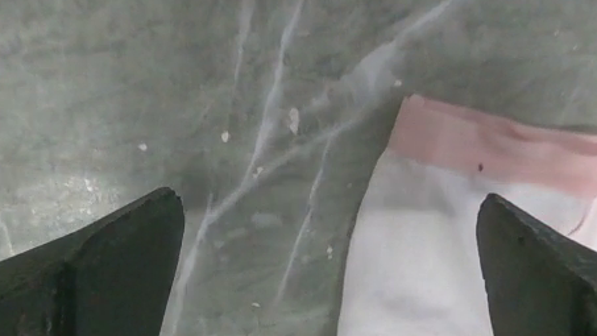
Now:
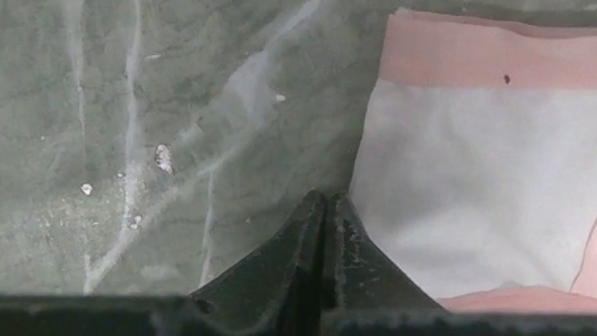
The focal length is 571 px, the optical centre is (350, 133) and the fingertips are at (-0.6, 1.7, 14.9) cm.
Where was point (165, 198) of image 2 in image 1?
[286, 154]
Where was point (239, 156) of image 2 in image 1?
[354, 127]
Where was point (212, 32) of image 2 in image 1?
[356, 20]
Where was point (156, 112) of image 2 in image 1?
[296, 79]
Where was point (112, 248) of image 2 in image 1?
[233, 192]
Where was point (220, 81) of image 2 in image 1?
[353, 61]
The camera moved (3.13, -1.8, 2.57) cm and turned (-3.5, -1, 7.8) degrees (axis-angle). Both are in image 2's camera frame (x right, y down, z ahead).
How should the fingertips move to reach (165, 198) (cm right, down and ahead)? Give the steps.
In image 1: (286, 154)
Lens distortion: small
Corrected for the turn = (286, 154) rotated by (3.5, 1, -7.8) degrees = (297, 127)
Parallax in x = 297 − 165 = 132 px
Pixels from centre = 297 − 350 = -53 px
Depth = (focal length × move right − pixels from centre × move ahead) ÷ parallax = (571 × 3.13 − (-53) × 2.57) ÷ 132 = (1787.23 − (-136.21)) ÷ 132 = 1923.44 ÷ 132 = 14.6 cm
Right of the camera = (x − centre x) × depth ÷ focal length = (165 − 350) × 14.6 ÷ 571 = -4.7 cm
Down from the camera = (y − centre y) × depth ÷ focal length = (198 − 133) × 14.6 ÷ 571 = 1.7 cm
From the fingertips = (right, down, depth) − fingertips = (-4.7, 1.7, 14.6) − (-0.6, 1.7, 14.9) = (-4.1, 0.0, -0.3) cm
Would closing now pinch that exact spot? maybe
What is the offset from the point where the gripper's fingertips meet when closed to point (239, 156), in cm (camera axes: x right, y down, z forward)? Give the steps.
In image 1: (354, 127)
Lens distortion: small
Corrected for the turn = (354, 127) rotated by (3.5, 1, -7.8) degrees = (361, 91)
Parallax in x = 361 − 239 = 122 px
Pixels from centre = 361 − 350 = 11 px
Depth = (focal length × move right − pixels from centre × move ahead) ÷ parallax = (571 × 3.13 − 11 × 2.57) ÷ 122 = (1787.23 − 28.27) ÷ 122 = 1758.96 ÷ 122 = 14.4 cm
Right of the camera = (x − centre x) × depth ÷ focal length = (239 − 350) × 14.4 ÷ 571 = -2.8 cm
Down from the camera = (y − centre y) × depth ÷ focal length = (156 − 133) × 14.4 ÷ 571 = 0.6 cm
From the fingertips = (right, down, depth) − fingertips = (-2.8, 0.6, 14.4) − (-0.6, 1.7, 14.9) = (-2.2, -1.1, -0.5) cm
Would closing now pinch that exact spot? maybe
